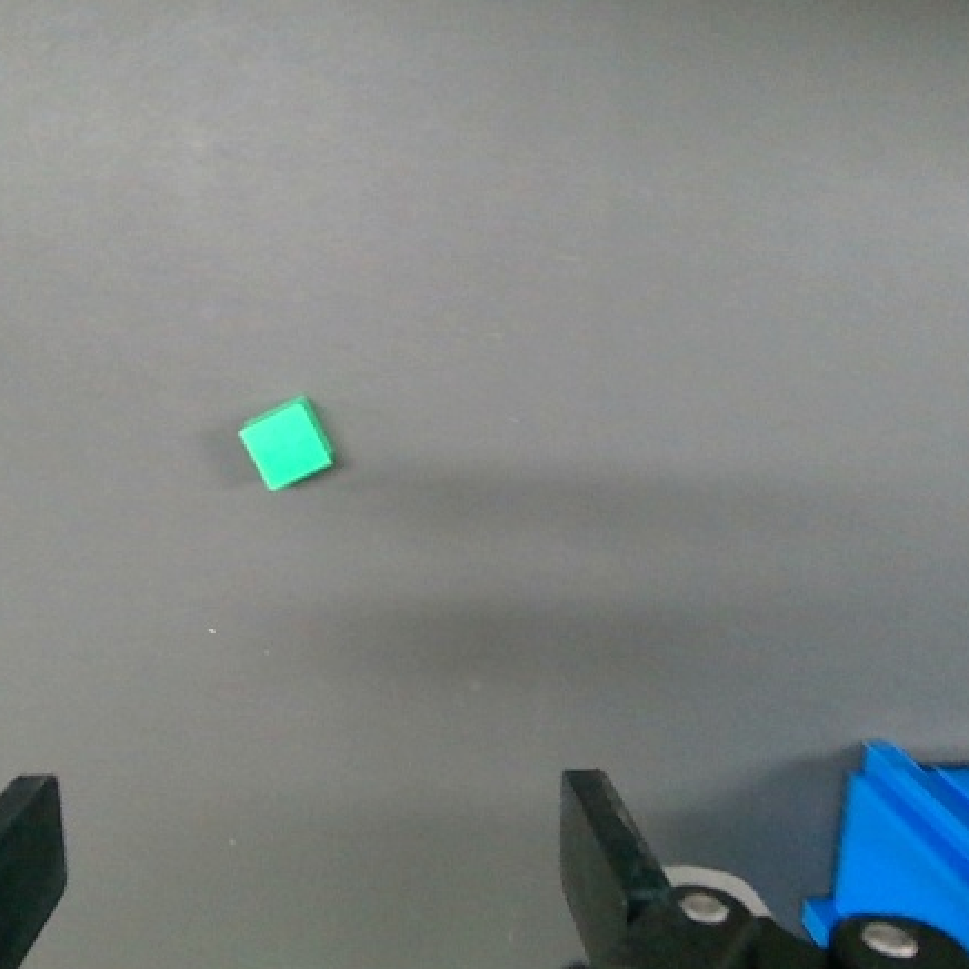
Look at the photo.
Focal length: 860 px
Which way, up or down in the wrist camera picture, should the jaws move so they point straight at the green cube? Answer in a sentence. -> It has to go up to point at the green cube.
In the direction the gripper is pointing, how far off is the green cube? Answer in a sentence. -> That'd be 0.290 metres.
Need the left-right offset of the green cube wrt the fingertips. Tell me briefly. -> Something like 0.033 metres to the left.
